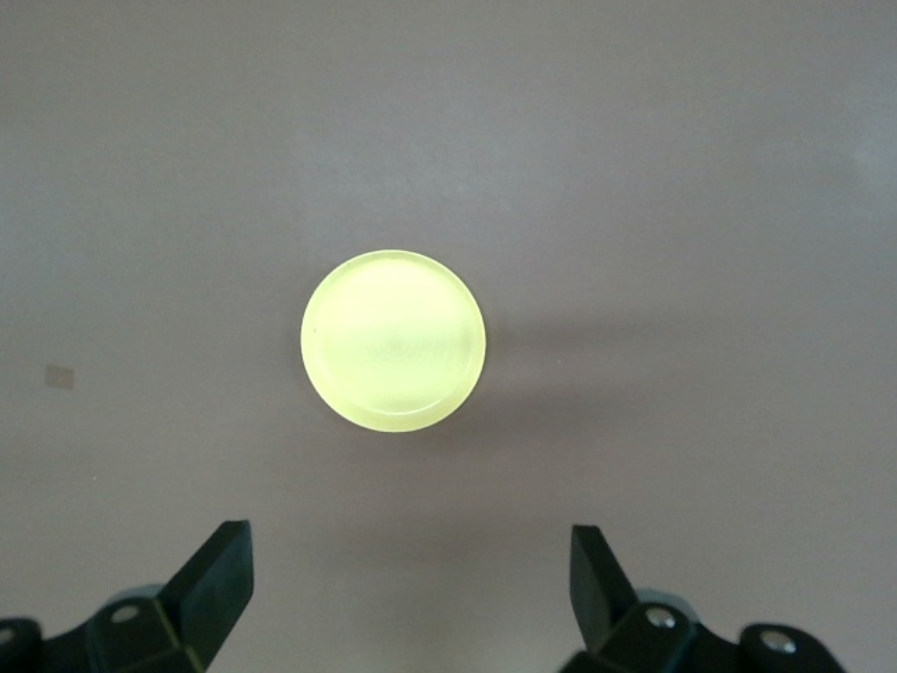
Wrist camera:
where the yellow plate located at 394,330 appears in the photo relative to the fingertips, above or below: above
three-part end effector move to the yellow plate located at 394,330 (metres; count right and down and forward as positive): [-0.04, -0.02, 0.40]
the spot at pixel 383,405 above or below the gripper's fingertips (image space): above
